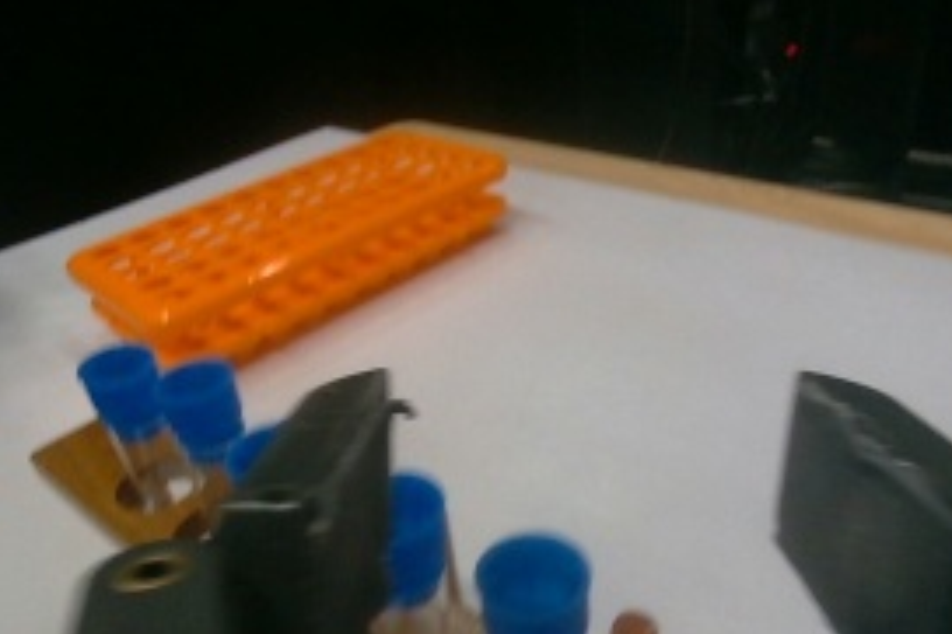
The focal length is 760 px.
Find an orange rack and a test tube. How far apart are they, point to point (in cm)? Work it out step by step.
Orange rack: pixel (253, 264), depth: about 39.7 cm
Test tube: pixel (120, 369), depth: about 16.9 cm
Difference in the image plane: about 7.7 cm
Depth difference = 39.7 - 16.9 = 22.8 cm
Distance = sqrt(difference in the image plane^2 + depth difference^2) = sqrt(7.7^2 + 22.8^2) = 24.1 cm
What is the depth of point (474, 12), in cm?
166.9
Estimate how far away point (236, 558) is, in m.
0.068
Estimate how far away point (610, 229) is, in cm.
49.4
